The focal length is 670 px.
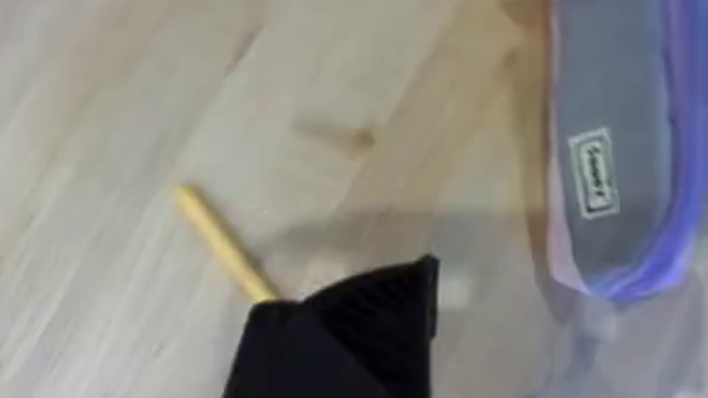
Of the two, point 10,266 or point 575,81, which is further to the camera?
point 10,266

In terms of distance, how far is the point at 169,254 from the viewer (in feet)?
1.203

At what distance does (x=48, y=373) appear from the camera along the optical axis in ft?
1.202

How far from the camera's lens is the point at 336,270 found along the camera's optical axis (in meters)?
0.356

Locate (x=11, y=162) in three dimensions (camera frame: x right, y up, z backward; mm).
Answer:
(-180, 19, -383)

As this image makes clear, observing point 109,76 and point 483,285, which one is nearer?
point 483,285

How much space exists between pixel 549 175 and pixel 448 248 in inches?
2.62

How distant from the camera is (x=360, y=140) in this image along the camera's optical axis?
36.3 centimetres

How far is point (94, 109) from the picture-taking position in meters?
0.381

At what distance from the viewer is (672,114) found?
0.267 meters

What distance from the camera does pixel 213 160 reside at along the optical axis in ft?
1.216

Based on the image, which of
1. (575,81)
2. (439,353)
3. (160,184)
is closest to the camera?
(575,81)

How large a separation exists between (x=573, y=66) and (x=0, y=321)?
31.9 cm

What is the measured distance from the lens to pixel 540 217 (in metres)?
0.347

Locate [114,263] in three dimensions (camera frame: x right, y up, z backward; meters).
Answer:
(-0.124, -0.034, -0.369)

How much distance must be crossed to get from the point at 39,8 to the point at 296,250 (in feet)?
0.632

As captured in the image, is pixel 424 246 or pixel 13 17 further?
pixel 13 17

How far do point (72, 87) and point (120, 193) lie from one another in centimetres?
6.4

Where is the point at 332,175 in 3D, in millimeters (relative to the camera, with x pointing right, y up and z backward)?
(-10, 13, -362)

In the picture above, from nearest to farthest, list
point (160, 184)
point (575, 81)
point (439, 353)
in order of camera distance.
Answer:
point (575, 81) → point (439, 353) → point (160, 184)

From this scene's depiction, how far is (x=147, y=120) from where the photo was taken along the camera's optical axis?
1.238 ft

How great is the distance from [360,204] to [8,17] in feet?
0.711

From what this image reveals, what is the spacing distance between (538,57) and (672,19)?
0.089 meters
